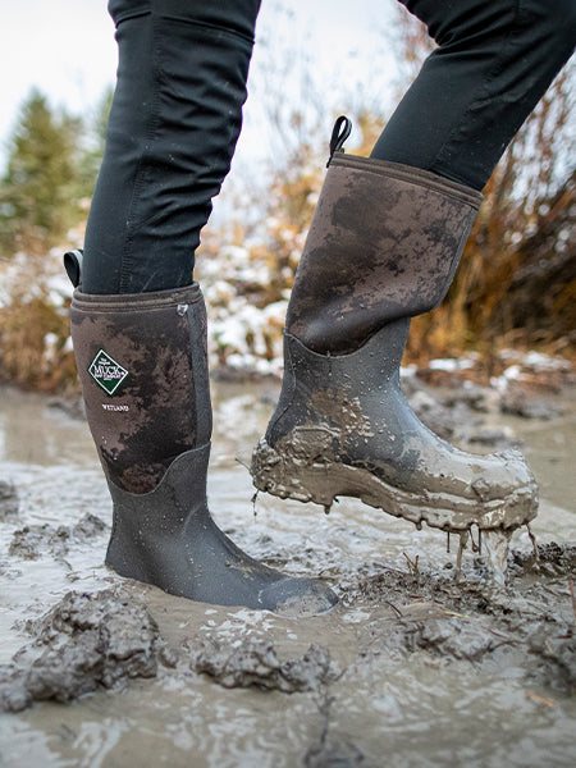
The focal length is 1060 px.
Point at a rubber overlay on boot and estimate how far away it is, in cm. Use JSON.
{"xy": [379, 447], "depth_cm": 111.9}
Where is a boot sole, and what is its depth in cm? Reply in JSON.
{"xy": [384, 494], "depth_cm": 112.4}
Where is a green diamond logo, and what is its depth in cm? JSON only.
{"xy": [106, 373], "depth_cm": 108.4}
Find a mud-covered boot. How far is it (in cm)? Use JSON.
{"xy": [362, 353], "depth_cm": 113.4}
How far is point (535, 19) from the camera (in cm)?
103.2
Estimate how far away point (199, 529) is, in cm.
114.2
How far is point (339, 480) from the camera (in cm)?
113.9
